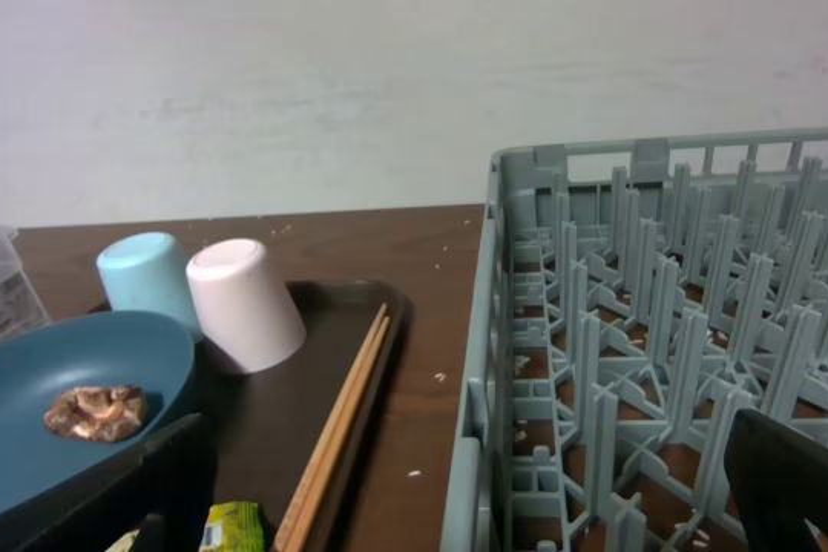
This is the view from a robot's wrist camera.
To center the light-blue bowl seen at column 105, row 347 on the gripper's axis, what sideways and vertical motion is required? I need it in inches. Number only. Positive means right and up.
(-10.9, -5.2)
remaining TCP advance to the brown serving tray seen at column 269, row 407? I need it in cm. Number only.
20.0
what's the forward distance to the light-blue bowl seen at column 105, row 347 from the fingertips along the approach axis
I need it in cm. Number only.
23.9
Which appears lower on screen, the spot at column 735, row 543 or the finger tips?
the spot at column 735, row 543
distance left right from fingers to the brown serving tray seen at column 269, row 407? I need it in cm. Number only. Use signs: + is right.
-14.3
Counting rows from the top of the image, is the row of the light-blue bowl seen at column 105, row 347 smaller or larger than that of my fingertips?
smaller
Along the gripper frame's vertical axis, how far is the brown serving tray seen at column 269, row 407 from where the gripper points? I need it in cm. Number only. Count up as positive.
-15.4
